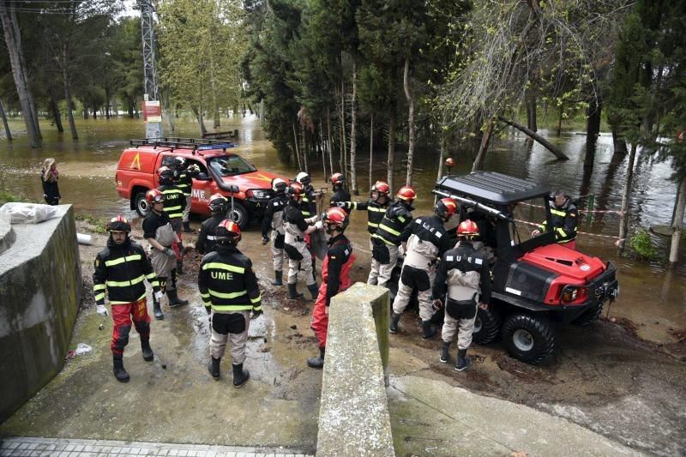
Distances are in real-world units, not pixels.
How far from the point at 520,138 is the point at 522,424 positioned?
115 feet

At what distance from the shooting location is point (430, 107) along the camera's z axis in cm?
1178

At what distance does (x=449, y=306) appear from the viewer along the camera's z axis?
563 centimetres

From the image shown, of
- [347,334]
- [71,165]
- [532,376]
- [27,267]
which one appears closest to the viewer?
[347,334]

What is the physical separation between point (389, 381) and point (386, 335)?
1.65ft

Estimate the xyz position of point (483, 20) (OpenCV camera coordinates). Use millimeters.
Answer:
(2978, -4427, 10438)

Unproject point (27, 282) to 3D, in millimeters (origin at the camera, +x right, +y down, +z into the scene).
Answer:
(-2967, 507, 4613)

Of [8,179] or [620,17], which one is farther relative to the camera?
[8,179]

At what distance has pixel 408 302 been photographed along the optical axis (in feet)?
21.7

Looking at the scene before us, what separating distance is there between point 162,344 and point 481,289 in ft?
12.5

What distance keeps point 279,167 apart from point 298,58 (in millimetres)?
7328

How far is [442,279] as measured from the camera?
5.56m

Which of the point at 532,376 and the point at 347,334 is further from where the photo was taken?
the point at 532,376

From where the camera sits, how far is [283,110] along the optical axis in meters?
18.4

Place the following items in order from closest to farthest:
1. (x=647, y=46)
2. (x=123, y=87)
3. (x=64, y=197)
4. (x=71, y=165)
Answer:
1. (x=647, y=46)
2. (x=64, y=197)
3. (x=71, y=165)
4. (x=123, y=87)

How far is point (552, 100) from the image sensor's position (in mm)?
10594

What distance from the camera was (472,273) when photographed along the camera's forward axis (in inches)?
215

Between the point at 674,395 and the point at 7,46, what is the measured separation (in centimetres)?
3697

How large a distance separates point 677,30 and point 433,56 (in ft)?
14.9

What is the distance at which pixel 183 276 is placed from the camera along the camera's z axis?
27.5 ft

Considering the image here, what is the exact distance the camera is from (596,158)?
81.5ft

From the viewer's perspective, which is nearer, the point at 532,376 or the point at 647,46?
the point at 532,376

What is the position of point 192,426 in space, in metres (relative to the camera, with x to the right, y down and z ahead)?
(-1.31, 1.73, 4.29)
